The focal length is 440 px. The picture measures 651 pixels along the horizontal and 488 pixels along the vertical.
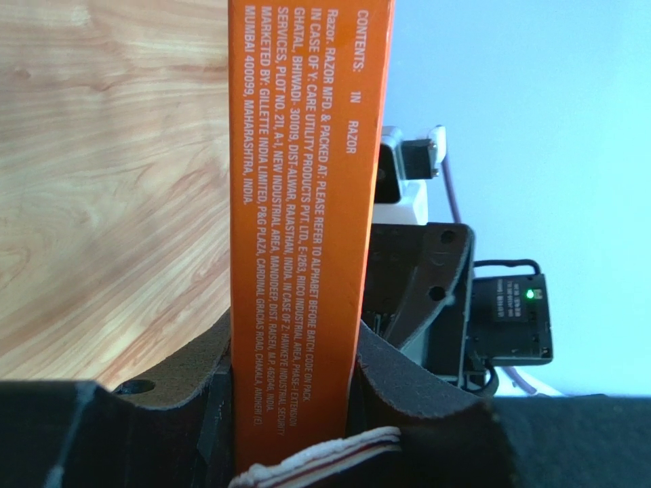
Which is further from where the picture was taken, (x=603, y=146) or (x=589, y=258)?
(x=589, y=258)

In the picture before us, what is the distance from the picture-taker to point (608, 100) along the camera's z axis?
1.918 ft

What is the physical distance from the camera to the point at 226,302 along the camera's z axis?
1.513ft

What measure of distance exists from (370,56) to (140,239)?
11.91 inches

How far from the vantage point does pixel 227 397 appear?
0.079 meters

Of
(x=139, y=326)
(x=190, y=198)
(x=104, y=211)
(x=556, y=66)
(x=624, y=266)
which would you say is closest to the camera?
(x=104, y=211)

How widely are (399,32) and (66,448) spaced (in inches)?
26.22

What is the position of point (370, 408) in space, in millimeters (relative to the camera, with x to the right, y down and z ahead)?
(6, 22, 60)

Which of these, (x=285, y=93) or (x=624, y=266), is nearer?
(x=285, y=93)

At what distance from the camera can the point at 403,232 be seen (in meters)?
0.248

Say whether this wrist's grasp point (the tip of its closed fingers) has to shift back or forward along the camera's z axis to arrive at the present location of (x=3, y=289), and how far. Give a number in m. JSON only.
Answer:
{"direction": "forward", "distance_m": 0.074}

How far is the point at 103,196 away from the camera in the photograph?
0.293m

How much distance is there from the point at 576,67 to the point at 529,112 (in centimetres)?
7.2

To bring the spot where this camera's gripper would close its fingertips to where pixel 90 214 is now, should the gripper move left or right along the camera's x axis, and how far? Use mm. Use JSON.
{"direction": "left", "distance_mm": 145}

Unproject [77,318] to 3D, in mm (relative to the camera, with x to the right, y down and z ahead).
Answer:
(-160, 48, 271)

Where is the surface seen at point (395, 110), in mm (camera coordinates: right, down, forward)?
(100, -194, 652)

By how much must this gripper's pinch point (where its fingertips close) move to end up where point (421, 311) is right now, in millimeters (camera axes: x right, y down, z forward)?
(55, 10, 55)

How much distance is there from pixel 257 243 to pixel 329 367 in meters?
0.030

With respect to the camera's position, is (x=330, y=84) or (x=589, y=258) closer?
(x=330, y=84)

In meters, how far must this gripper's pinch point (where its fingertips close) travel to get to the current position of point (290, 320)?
0.065

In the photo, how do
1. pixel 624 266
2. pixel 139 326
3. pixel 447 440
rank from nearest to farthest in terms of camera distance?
pixel 447 440
pixel 139 326
pixel 624 266

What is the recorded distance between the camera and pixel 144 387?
0.071 metres

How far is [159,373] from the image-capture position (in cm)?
7.9

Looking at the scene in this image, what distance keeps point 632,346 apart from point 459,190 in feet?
1.187

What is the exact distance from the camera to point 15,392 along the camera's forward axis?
3.2 cm

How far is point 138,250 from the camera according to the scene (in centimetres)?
32.8

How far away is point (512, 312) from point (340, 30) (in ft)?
0.844
